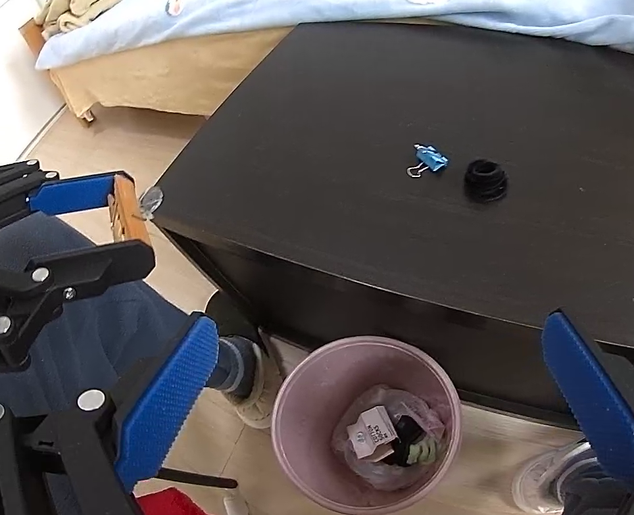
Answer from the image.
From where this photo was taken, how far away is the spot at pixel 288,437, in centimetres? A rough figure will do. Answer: 45 cm
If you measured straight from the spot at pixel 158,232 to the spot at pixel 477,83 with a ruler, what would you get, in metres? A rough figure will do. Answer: 0.84 m
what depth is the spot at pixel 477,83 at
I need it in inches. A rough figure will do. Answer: 15 in
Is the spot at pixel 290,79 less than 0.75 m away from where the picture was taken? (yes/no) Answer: yes
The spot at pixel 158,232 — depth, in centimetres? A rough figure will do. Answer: 98 cm
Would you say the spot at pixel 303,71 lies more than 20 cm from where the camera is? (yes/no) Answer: yes
